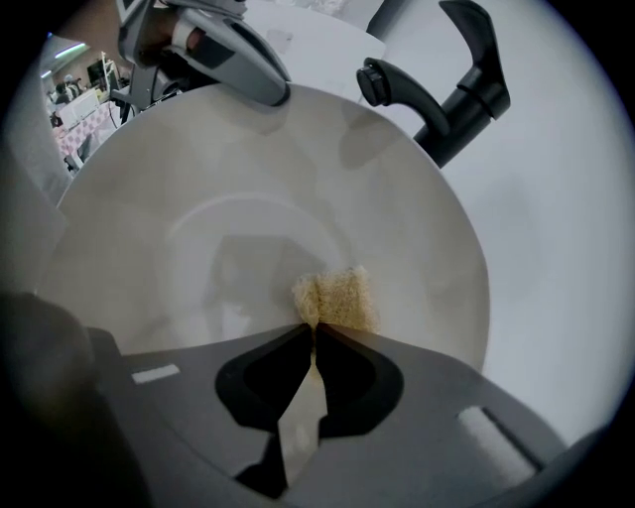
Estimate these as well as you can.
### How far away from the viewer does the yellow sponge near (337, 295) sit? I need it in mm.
121 mm

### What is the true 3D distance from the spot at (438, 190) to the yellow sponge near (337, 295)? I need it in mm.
108 mm

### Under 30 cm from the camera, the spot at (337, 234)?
yes

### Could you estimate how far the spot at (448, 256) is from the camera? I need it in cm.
7.9 cm

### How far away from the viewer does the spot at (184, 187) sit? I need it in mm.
105 mm

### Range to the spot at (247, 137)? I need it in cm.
10.5 cm

